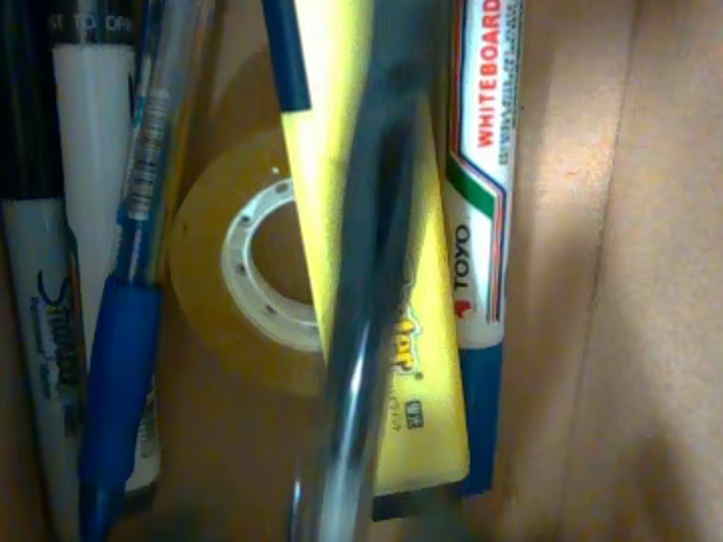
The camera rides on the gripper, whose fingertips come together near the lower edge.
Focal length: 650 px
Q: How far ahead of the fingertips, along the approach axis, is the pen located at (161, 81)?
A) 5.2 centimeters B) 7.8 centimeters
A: A)
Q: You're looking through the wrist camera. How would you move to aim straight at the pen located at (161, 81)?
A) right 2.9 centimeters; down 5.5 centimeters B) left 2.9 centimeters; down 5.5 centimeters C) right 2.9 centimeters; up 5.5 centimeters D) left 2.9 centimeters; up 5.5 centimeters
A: D)
